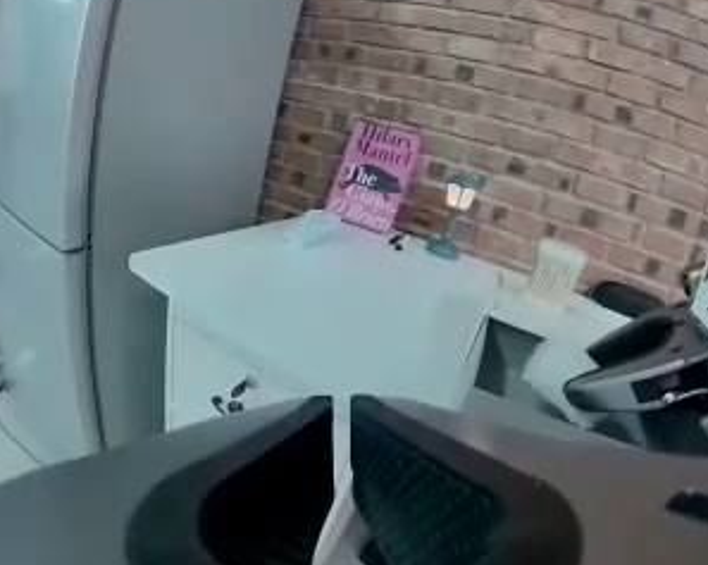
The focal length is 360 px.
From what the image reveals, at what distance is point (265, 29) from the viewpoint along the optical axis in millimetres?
658

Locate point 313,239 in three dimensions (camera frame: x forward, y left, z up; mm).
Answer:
(620, 71, 74)

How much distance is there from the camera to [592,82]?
60.9cm

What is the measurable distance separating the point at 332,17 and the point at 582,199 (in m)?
0.748

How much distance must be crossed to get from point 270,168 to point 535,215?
0.699 m

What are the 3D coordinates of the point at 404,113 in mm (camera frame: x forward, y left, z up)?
(781, -121, 396)

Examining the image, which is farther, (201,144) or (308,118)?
(308,118)

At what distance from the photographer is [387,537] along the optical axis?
9.8 centimetres

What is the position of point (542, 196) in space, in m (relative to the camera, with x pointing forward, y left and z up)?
(0.725, -0.415, 0.178)

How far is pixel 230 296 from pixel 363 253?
1.002 feet

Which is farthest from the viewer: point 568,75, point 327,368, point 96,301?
point 568,75

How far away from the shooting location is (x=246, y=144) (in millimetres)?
781

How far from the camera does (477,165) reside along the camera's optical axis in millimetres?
757

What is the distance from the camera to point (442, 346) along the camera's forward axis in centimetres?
43.3

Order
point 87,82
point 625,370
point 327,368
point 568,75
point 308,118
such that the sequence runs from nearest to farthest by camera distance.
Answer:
point 625,370, point 327,368, point 87,82, point 568,75, point 308,118

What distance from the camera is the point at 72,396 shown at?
0.594 meters

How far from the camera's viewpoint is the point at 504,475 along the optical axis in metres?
0.068

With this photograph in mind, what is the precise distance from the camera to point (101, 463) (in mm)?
66

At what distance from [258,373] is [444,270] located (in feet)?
1.329

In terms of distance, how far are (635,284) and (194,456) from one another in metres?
0.907

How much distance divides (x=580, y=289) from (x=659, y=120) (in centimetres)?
40.6

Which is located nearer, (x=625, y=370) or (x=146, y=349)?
(x=625, y=370)

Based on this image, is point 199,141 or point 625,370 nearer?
point 625,370
